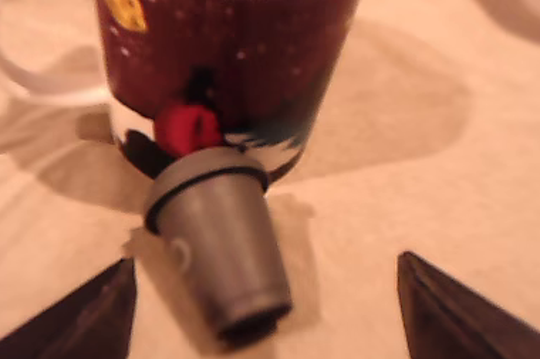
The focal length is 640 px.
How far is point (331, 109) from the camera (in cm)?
23.3
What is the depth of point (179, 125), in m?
0.178
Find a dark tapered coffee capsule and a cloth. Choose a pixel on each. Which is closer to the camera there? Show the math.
Dark tapered coffee capsule: at (208, 209), depth ≈ 16.2 cm
Cloth: at (495, 149), depth ≈ 22.6 cm
Comparison: 16.2 < 22.6
Closer to the camera: dark tapered coffee capsule
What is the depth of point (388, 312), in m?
0.174
